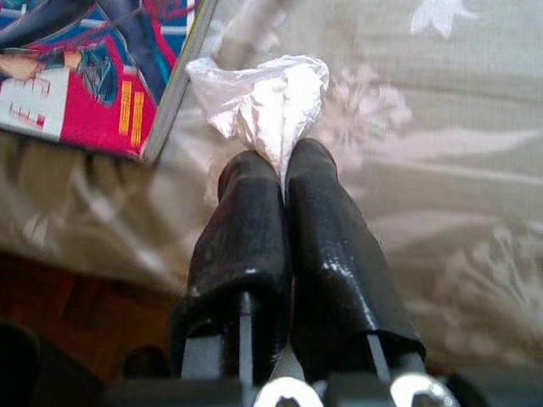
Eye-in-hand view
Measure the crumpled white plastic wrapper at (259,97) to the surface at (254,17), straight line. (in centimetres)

5.7

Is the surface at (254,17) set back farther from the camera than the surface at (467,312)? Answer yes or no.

Yes.

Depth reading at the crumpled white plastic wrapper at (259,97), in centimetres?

13.9

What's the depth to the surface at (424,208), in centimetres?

13.9

